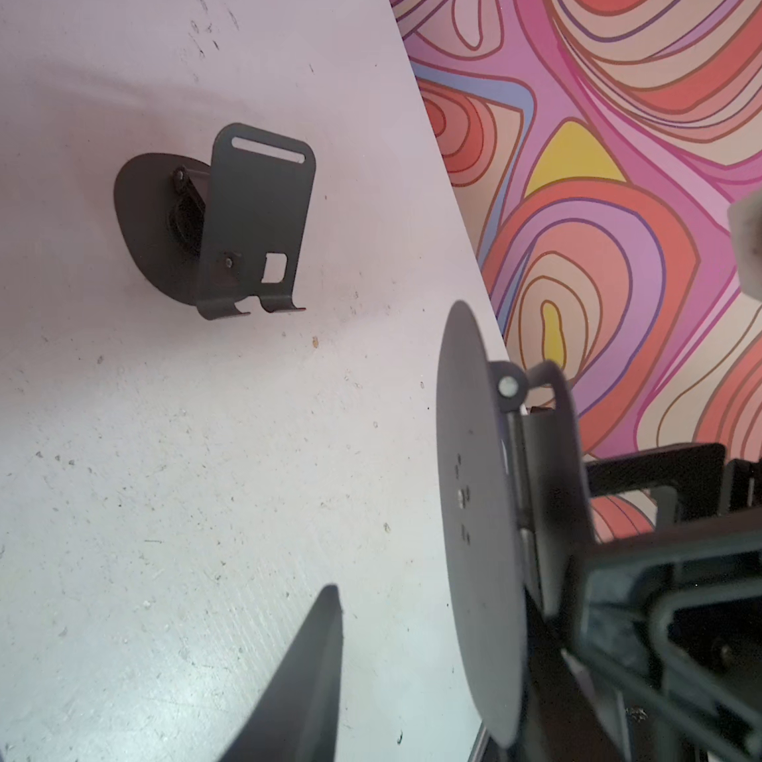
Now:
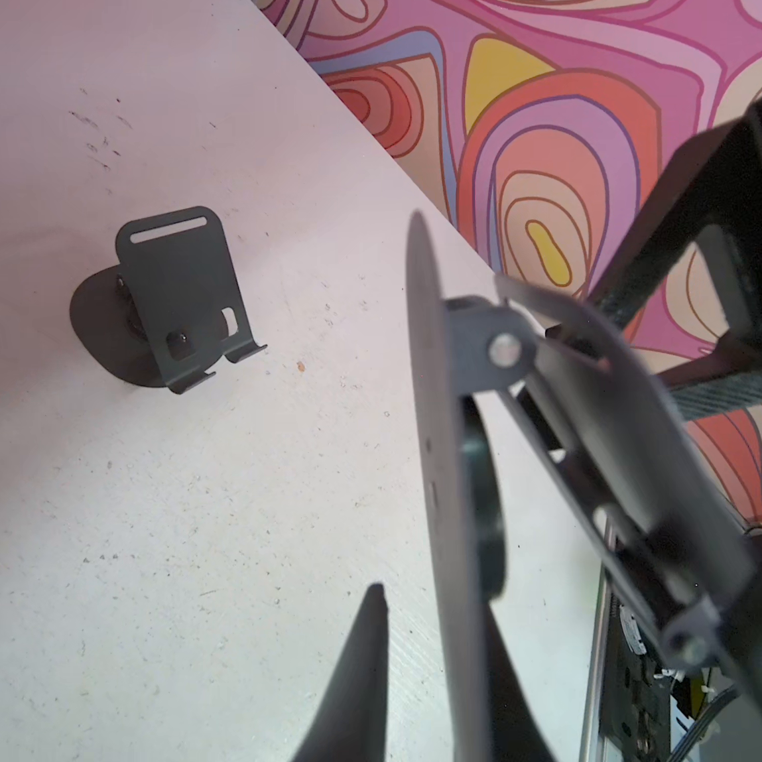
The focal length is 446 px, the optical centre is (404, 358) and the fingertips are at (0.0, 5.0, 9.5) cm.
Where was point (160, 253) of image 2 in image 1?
[246, 169]
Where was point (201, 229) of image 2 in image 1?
[296, 165]
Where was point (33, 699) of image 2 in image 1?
out of view
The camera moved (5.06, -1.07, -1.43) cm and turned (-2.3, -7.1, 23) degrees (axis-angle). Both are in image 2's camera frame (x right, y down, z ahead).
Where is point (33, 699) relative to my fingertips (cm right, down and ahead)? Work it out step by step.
Same point in image 1: out of view, so can't triangulate
Estimated depth: about 17.8 cm
Right of the camera: about -14.9 cm
Down from the camera: about 12.8 cm
From the fingertips = (right, down, depth) - fingertips = (-14.9, 12.8, 17.8) - (0.0, 5.0, 9.5) = (-14.9, 7.8, 8.3) cm
Is that point where the fingertips would close? no
